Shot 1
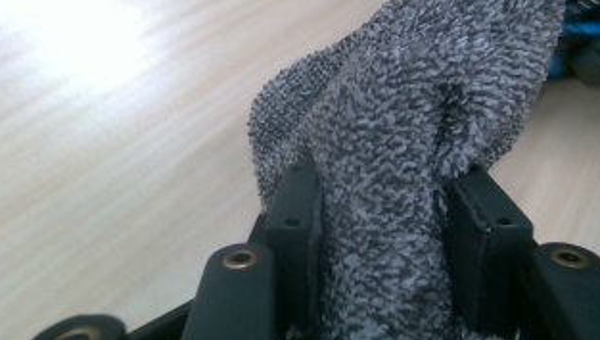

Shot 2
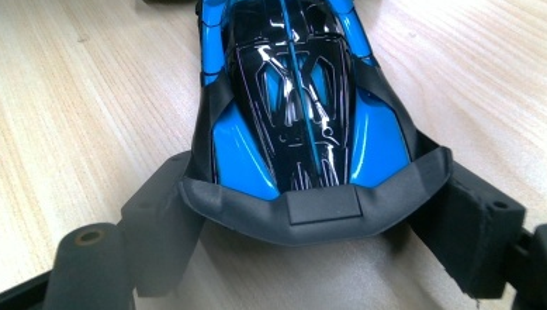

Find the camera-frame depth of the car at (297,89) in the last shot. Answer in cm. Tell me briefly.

9.1 cm or so.

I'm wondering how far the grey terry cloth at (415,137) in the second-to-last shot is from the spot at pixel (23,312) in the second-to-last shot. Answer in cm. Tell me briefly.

13.7 cm or so.

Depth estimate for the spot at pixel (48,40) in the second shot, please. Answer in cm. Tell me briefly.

15.3 cm, roughly.

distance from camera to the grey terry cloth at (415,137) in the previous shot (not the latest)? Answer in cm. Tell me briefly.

Roughly 8.4 cm.

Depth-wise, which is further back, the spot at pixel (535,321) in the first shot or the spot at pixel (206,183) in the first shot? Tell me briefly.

The spot at pixel (206,183) in the first shot.

